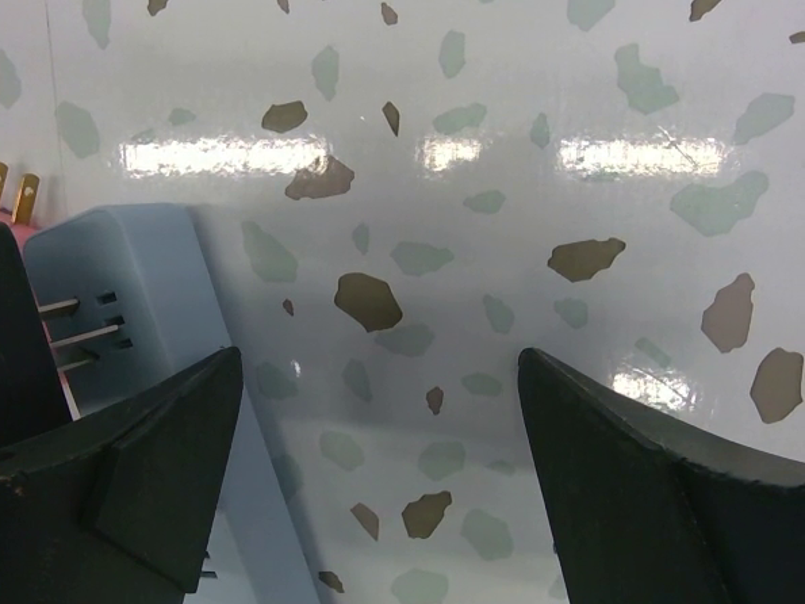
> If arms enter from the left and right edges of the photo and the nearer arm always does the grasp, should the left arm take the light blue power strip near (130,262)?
Yes
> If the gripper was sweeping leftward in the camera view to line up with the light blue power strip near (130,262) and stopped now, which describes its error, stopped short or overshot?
Stopped short
